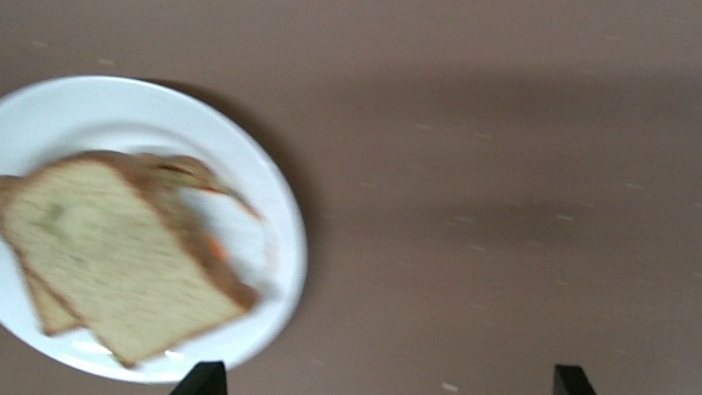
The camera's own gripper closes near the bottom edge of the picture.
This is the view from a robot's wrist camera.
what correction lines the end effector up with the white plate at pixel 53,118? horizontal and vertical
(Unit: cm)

22.3 left; 7.5 up

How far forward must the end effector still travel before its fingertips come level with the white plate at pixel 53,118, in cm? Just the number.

19.1

